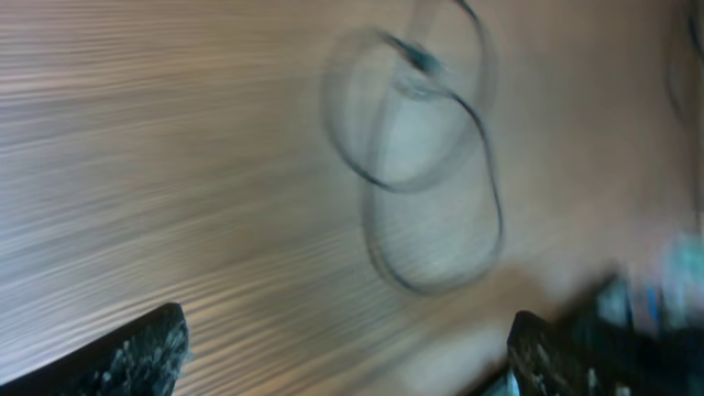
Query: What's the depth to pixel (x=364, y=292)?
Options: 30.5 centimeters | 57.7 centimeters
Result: 30.5 centimeters
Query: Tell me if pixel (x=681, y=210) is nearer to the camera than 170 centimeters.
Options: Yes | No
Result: Yes
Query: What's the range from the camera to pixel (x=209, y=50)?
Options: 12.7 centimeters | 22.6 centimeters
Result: 22.6 centimeters
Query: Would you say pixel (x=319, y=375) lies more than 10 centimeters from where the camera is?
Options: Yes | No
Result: Yes
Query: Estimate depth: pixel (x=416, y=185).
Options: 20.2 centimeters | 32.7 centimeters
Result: 32.7 centimeters
